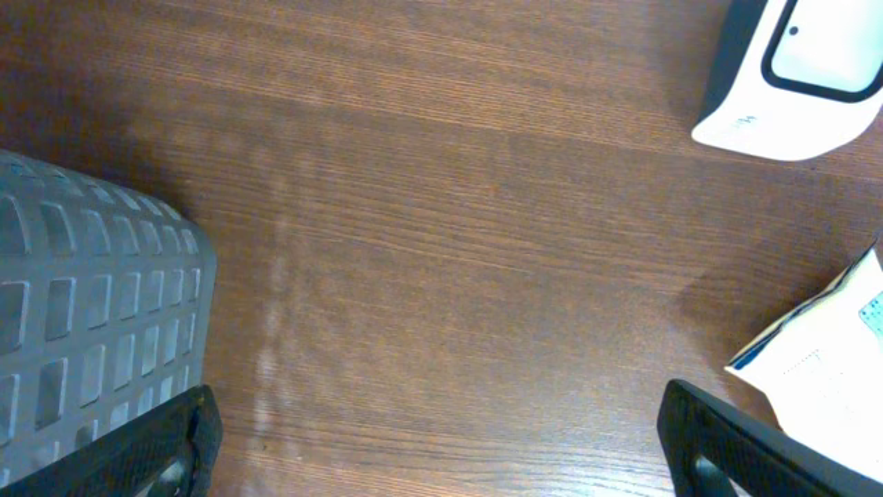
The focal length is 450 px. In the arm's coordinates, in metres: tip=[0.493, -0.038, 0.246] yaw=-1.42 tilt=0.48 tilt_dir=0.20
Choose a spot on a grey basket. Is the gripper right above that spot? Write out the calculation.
Grey basket: at (108, 262)
Going straight down, the gripper lands at: (451, 301)
Error right in the picture ≈ -0.160 m
Error up in the picture ≈ 0.029 m
Picture right, in the arm's axes = (cos(yaw), sin(yaw)) = (cos(-1.42), sin(-1.42)) = (0.150, -0.989)
Picture up, in the arm's axes = (-sin(yaw), cos(yaw)) = (0.989, 0.150)
Move = error right × picture right + error up × picture up = -0.160 × (0.150, -0.989) + 0.029 × (0.989, 0.150) = (0.005, 0.163) m
New position = tip + move = (0.493, -0.038) + (0.005, 0.163) = (0.498, 0.125) m
Length of the move = √(0.005² + 0.163²) = 0.163 m
Lined up (within 0.02 m)? 0.163 ≥ 0.02, so no
